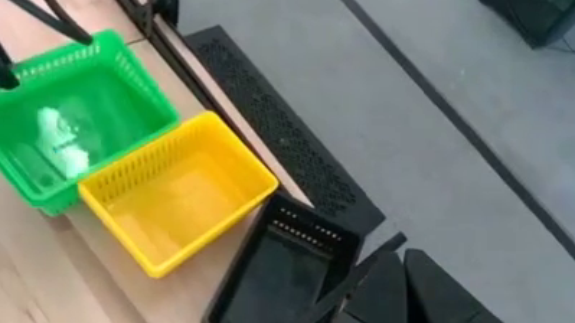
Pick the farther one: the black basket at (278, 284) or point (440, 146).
Of the black basket at (278, 284) and point (440, 146), the one sitting further away is point (440, 146).
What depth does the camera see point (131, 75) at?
The range from the camera to point (131, 75) is 0.53 meters.
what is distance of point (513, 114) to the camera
From where the picture was taken, point (513, 114) is about 2.23 meters away.
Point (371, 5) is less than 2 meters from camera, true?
No
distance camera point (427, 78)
The depth at point (427, 78) is 2.19 meters.
